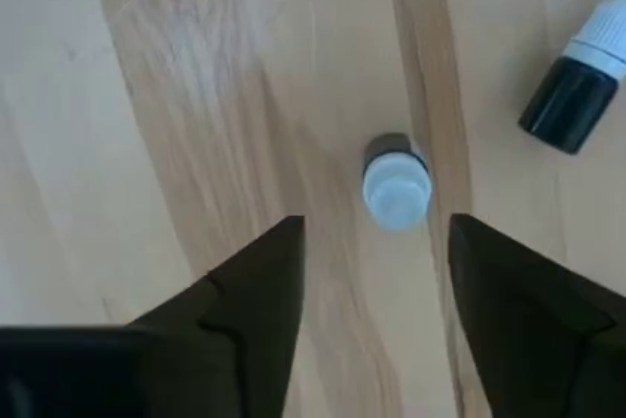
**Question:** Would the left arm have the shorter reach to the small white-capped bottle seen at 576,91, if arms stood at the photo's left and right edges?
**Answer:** no

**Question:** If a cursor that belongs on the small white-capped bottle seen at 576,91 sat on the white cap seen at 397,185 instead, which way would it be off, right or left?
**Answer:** left

